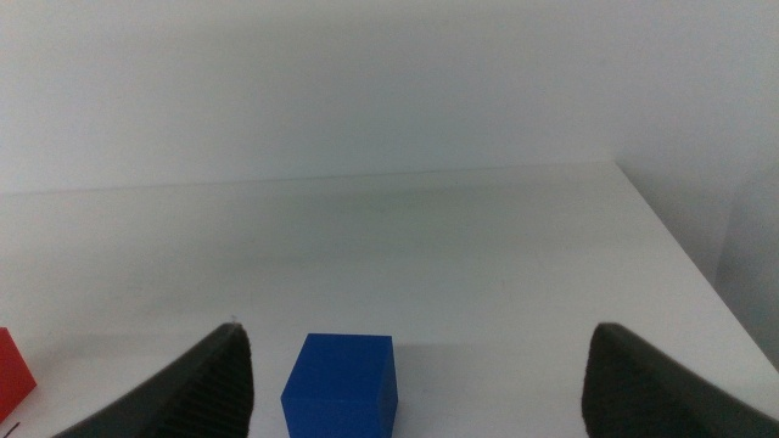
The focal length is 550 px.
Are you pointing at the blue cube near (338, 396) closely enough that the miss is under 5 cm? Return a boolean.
False
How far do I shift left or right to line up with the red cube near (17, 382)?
24.4 cm to the left
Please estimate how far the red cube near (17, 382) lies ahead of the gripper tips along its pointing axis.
19.2 cm
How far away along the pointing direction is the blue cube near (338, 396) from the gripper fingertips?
12.9 cm
